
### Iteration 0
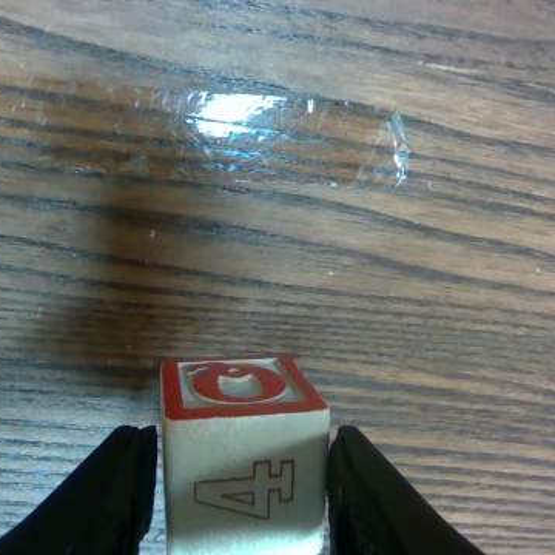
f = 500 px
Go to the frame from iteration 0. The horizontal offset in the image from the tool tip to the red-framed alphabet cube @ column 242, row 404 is 4 mm to the right.

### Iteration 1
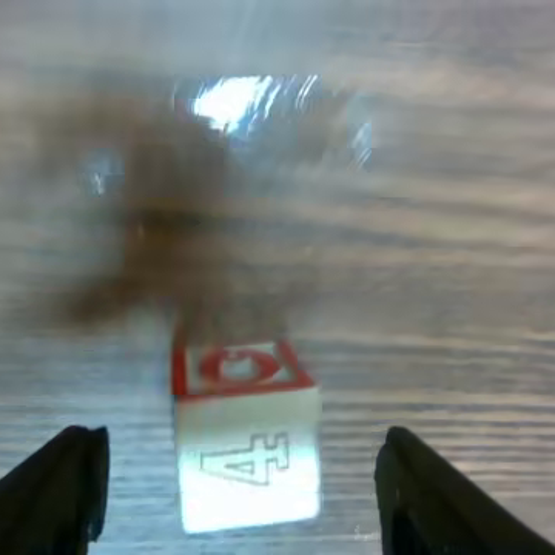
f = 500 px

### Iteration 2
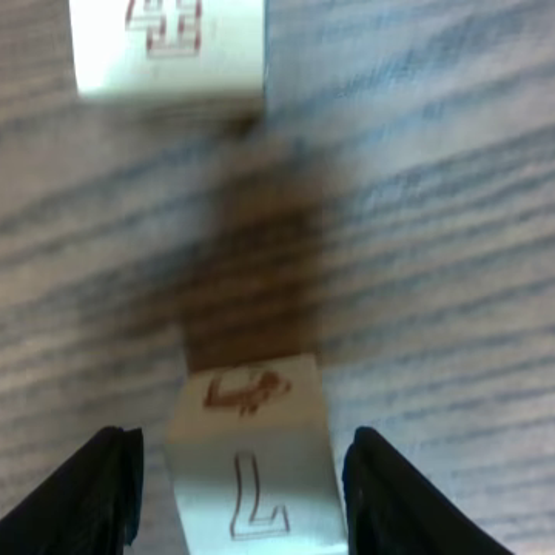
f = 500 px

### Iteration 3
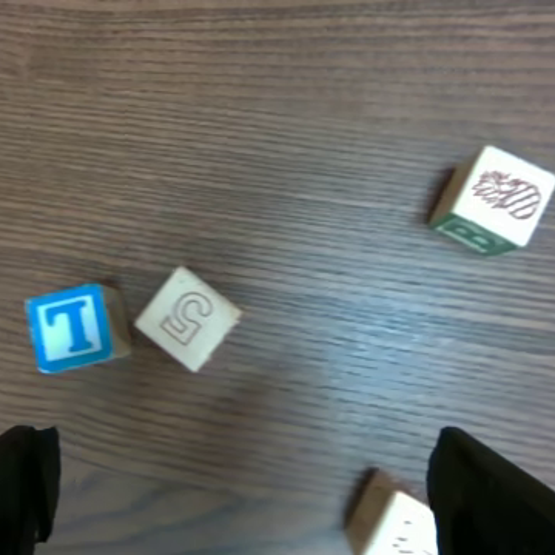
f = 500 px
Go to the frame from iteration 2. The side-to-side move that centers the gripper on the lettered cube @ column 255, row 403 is 7 mm to the right.
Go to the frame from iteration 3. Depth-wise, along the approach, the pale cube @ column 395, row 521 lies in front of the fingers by 58 mm.
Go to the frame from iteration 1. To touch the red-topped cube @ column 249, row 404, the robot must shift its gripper 6 mm to the right, 7 mm up and 6 mm forward.
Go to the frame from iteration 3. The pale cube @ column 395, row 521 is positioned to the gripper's right.
